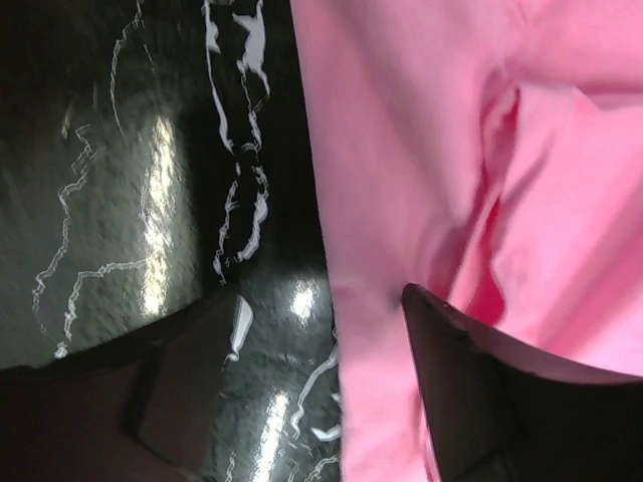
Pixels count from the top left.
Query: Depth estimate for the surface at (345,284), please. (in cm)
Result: 15.6 centimeters
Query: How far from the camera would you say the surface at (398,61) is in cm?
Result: 12.2 centimeters
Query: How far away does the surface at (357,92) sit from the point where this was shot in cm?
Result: 12.8 centimeters
